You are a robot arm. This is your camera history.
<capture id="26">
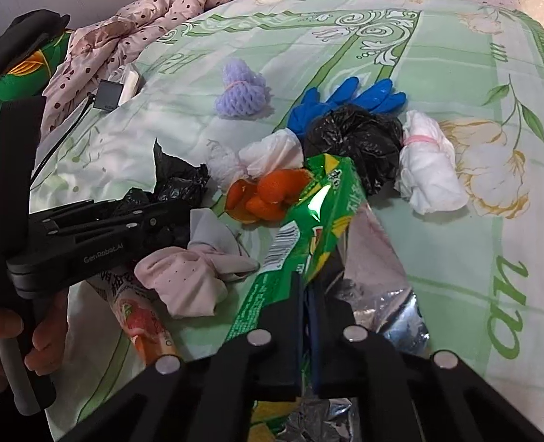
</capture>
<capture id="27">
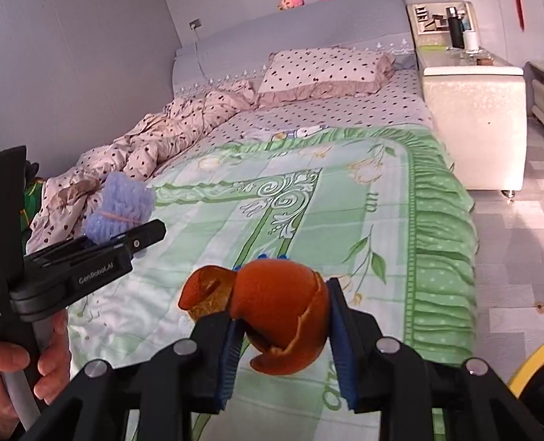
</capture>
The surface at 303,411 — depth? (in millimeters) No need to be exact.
278 mm or so.

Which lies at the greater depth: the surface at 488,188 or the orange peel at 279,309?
The more distant is the surface at 488,188.

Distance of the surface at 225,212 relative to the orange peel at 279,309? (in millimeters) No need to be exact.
It comes to 638 mm.

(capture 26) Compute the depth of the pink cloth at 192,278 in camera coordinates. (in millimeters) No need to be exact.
I'd estimate 163 mm.

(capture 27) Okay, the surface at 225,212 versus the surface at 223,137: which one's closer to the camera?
The surface at 225,212, it seems.

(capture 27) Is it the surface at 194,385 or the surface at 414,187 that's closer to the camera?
It looks like the surface at 194,385 is nearer.

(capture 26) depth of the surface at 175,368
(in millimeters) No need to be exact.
Approximately 69 mm.

